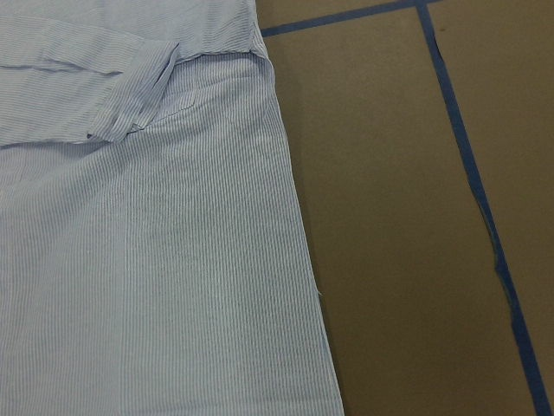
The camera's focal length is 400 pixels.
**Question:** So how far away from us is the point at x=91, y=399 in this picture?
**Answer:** The point at x=91, y=399 sits about 30.1 centimetres away.

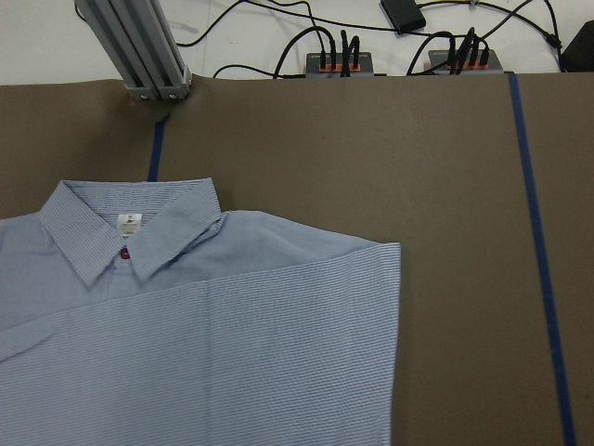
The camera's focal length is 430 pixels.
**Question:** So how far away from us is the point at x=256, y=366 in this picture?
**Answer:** The point at x=256, y=366 sits about 39.4 centimetres away.

